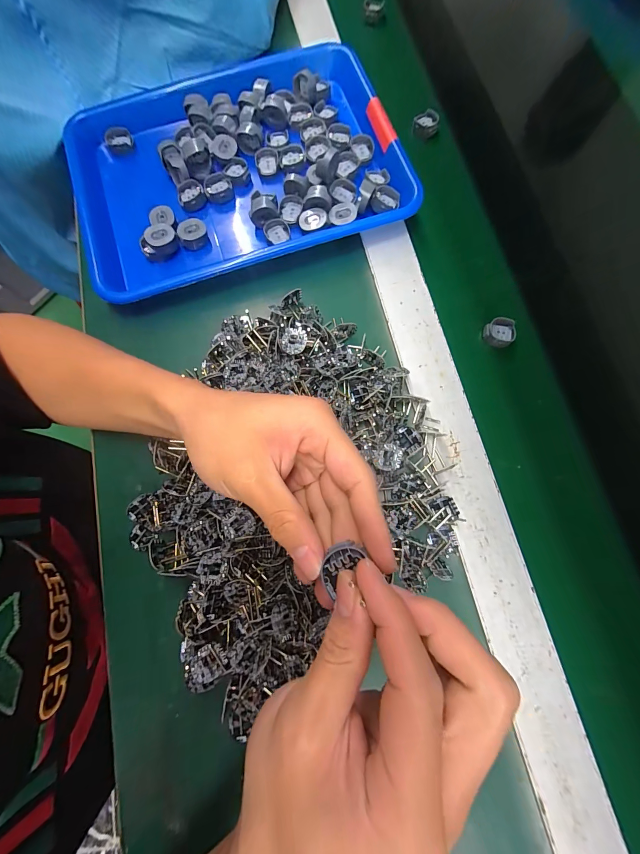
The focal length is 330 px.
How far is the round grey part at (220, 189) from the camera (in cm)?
34.5
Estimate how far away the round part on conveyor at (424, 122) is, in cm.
38.1
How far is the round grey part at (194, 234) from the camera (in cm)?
33.1
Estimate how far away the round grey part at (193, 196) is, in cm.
34.2
